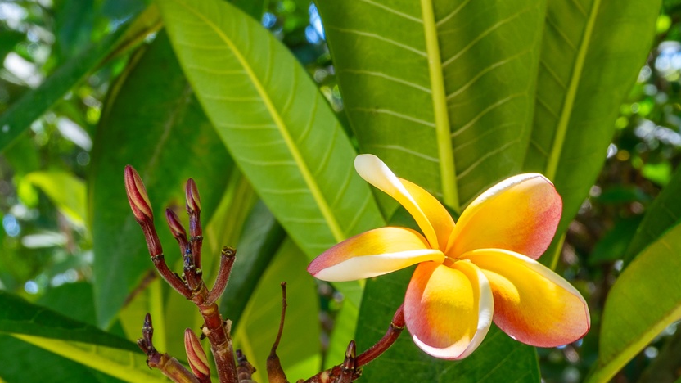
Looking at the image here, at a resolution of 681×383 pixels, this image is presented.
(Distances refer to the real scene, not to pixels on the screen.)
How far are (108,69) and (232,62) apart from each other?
0.47 meters

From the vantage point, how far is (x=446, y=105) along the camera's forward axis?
344mm

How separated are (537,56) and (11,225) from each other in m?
1.83

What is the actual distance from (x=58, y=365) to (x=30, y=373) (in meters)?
0.01

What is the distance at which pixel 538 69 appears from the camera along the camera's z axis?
1.24ft

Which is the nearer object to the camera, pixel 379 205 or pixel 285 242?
pixel 379 205

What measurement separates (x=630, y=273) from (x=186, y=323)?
204mm

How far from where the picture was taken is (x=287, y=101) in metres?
0.34

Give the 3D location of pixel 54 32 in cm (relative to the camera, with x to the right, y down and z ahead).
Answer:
(-25, -14, 85)

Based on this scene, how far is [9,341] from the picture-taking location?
0.43 metres

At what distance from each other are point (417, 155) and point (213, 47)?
0.26 ft

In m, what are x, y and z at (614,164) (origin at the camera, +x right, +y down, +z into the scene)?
(0.23, -0.02, 0.90)

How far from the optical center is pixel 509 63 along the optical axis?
34 cm

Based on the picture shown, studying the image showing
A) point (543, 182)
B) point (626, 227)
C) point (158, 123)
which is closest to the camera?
point (543, 182)

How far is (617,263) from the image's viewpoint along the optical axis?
809 mm

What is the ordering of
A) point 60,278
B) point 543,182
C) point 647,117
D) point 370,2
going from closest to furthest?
point 543,182
point 370,2
point 647,117
point 60,278

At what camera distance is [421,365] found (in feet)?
1.07

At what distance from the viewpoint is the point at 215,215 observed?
48cm

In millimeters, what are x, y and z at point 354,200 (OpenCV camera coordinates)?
(4, 3, 353)

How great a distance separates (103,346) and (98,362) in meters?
0.02

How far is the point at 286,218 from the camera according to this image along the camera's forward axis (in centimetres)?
35

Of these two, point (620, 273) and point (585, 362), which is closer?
point (620, 273)

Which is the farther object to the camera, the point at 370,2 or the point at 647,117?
the point at 647,117
